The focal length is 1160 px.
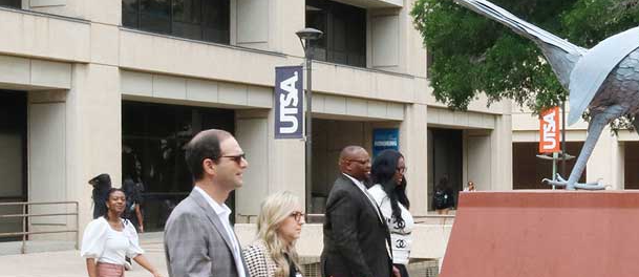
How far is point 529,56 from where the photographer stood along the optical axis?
2457 cm

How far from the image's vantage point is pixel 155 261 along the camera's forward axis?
2256cm

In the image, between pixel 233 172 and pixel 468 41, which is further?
pixel 468 41

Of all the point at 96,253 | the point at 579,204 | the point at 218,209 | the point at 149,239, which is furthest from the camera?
the point at 149,239

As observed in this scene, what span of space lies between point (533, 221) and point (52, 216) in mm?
19464

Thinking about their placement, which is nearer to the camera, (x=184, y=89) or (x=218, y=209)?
(x=218, y=209)

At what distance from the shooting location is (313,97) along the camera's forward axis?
1308 inches

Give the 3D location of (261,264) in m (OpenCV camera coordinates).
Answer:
(-0.26, 0.58, 5.35)

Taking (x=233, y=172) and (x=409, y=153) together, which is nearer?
(x=233, y=172)

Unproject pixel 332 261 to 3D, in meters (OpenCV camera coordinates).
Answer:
(0.08, 0.82, 7.74)

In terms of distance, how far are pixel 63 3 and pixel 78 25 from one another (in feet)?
2.05

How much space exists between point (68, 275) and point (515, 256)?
12792mm

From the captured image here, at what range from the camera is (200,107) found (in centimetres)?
3211

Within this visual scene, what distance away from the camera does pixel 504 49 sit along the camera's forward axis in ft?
80.6

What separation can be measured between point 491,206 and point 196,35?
2425 centimetres

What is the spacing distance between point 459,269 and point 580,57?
1733 millimetres

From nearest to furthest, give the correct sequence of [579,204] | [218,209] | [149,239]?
[218,209] < [579,204] < [149,239]

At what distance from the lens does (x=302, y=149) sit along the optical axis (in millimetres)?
32845

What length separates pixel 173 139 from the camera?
1236 inches

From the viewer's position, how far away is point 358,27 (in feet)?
126

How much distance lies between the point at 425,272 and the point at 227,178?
13.6 meters

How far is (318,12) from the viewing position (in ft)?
120

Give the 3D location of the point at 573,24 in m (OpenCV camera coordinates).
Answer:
(4.80, -2.15, 21.88)
